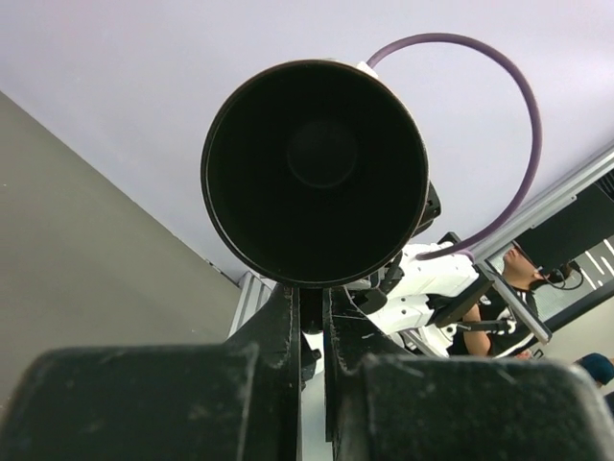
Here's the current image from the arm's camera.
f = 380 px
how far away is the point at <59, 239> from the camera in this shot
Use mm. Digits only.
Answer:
498
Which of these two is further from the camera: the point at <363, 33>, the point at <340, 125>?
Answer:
point at <363, 33>
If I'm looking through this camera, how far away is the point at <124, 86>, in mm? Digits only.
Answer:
650
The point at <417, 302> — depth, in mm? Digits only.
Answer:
536
